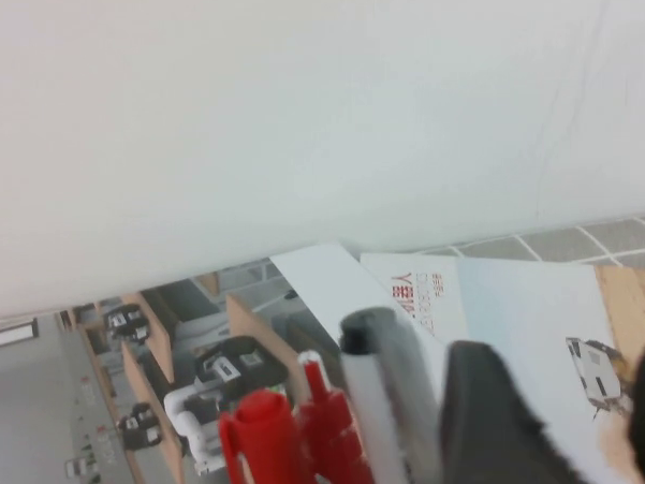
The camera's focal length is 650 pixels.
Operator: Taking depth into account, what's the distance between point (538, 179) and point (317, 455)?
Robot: 356 mm
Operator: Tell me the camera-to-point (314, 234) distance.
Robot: 437 mm
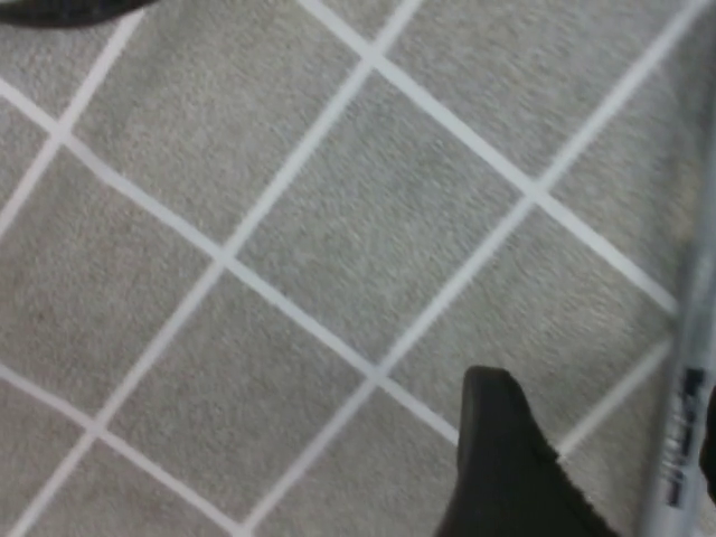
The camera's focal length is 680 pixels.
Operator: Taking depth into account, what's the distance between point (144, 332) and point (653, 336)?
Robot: 110 mm
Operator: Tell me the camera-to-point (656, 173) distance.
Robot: 136 mm
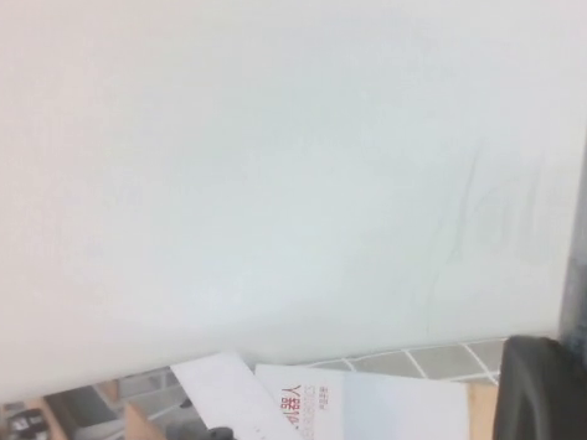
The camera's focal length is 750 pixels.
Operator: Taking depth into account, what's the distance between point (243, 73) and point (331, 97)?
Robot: 59 mm
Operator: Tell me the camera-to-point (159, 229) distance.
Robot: 477 mm
